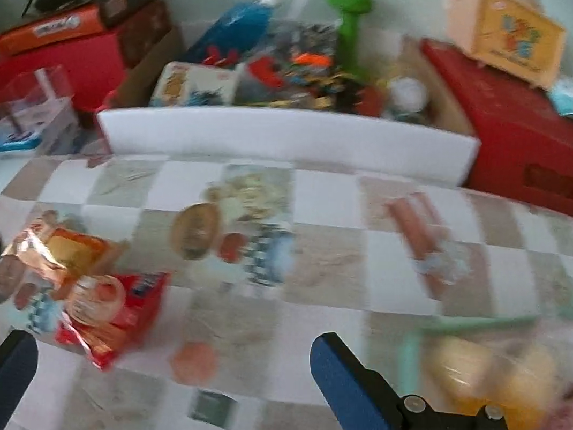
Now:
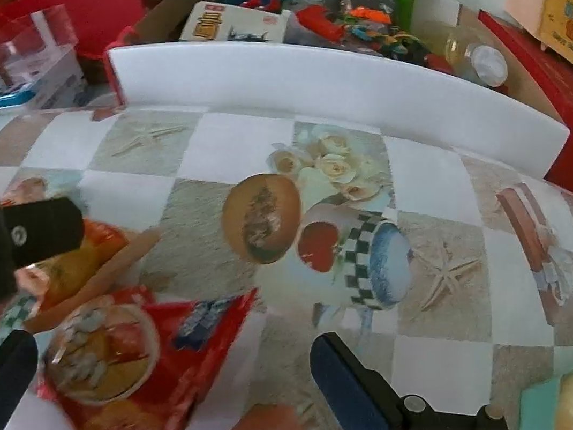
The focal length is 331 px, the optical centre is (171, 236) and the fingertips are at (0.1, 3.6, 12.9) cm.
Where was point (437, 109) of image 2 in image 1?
[344, 143]
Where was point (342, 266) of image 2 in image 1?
[243, 259]
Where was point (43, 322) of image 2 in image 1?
[61, 293]
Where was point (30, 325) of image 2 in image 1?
[53, 296]
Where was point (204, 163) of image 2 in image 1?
[163, 197]
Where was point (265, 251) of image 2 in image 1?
[195, 252]
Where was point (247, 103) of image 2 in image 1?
[198, 150]
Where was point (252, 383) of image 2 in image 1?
[184, 329]
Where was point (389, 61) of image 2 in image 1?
[303, 112]
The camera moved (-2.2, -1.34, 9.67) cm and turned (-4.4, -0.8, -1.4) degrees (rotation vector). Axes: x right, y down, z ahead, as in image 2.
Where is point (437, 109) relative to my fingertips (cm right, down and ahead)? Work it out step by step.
In image 1: (344, 143)
Lens distortion: too large to triangulate
Depth by eye ≈ 16.4 cm
Right of the camera ≈ 19.0 cm
Down from the camera ≈ -9.1 cm
Offset = (right, down, depth) − fingertips = (19.0, -9.1, 16.4) − (0.1, 3.6, 12.9) = (18.9, -12.7, 3.5) cm
Would the fingertips close on that exact spot? no
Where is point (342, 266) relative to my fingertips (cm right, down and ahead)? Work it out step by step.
In image 1: (243, 259)
Lens distortion: too large to triangulate
Depth by eye ≈ 13.6 cm
Right of the camera ≈ 7.9 cm
Down from the camera ≈ 1.4 cm
Offset = (right, down, depth) − fingertips = (7.9, 1.4, 13.6) − (0.1, 3.6, 12.9) = (7.8, -2.2, 0.7) cm
Would the fingertips close on that exact spot? no
